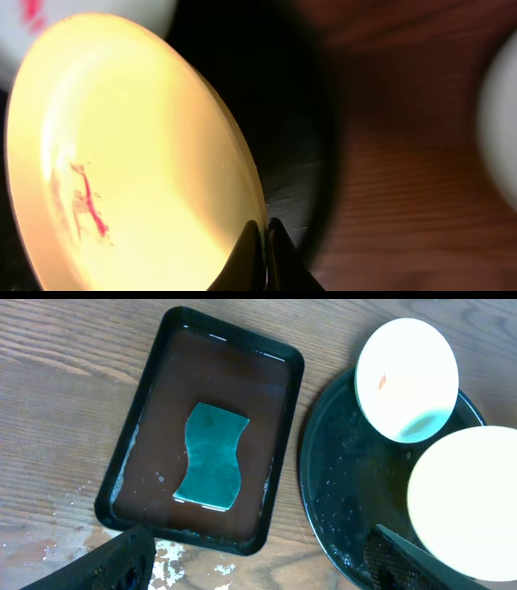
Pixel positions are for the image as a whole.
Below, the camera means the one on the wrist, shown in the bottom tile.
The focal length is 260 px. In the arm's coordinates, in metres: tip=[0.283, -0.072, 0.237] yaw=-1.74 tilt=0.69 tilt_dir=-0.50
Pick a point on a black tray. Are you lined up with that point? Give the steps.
Black tray: at (331, 485)
Going straight down, the gripper lands at: (208, 507)
Error right in the picture ≈ 0.169 m
Error up in the picture ≈ 0.030 m
Picture right, in the arm's axes = (cos(yaw), sin(yaw)) = (cos(-1.74), sin(-1.74)) = (-0.168, -0.986)
Picture up, in the arm's axes = (-sin(yaw), cos(yaw)) = (0.986, -0.168)
Move = error right · picture right + error up · picture up = 0.169 · (-0.168, -0.986) + 0.030 · (0.986, -0.168) = (0.001, -0.172) m
Goal = tip + move = (0.283, -0.072) + (0.001, -0.172) = (0.284, -0.244) m
Length of the move = √(0.001² + (-0.172)²) = 0.172 m
Lined up (within 0.02 m)? 0.172 ≥ 0.02, so no
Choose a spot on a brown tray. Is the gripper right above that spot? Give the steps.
Brown tray: at (161, 420)
Going straight down, the gripper lands at: (208, 507)
Error right in the picture ≈ -0.060 m
Error up in the picture ≈ 0.103 m
Picture right, in the arm's axes = (cos(yaw), sin(yaw)) = (cos(-1.74), sin(-1.74)) = (-0.168, -0.986)
Picture up, in the arm's axes = (-sin(yaw), cos(yaw)) = (0.986, -0.168)
Move = error right · picture right + error up · picture up = -0.060 · (-0.168, -0.986) + 0.103 · (0.986, -0.168) = (0.112, 0.042) m
Goal = tip + move = (0.283, -0.072) + (0.112, 0.042) = (0.395, -0.030) m
Length of the move = √(0.112² + 0.042²) = 0.120 m
Lined up (within 0.02 m)? 0.120 ≥ 0.02, so no
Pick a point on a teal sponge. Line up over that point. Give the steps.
Teal sponge: at (212, 457)
Going straight down, the gripper lands at: (208, 507)
Error right in the picture ≈ 0.002 m
Error up in the picture ≈ 0.060 m
Picture right, in the arm's axes = (cos(yaw), sin(yaw)) = (cos(-1.74), sin(-1.74)) = (-0.168, -0.986)
Picture up, in the arm's axes = (-sin(yaw), cos(yaw)) = (0.986, -0.168)
Move = error right · picture right + error up · picture up = 0.002 · (-0.168, -0.986) + 0.060 · (0.986, -0.168) = (0.059, -0.012) m
Goal = tip + move = (0.283, -0.072) + (0.059, -0.012) = (0.342, -0.084) m
Length of the move = √(0.059² + (-0.012)²) = 0.060 m
Lined up before moving (within 0.02 m)? 0.060 ≥ 0.02, so no
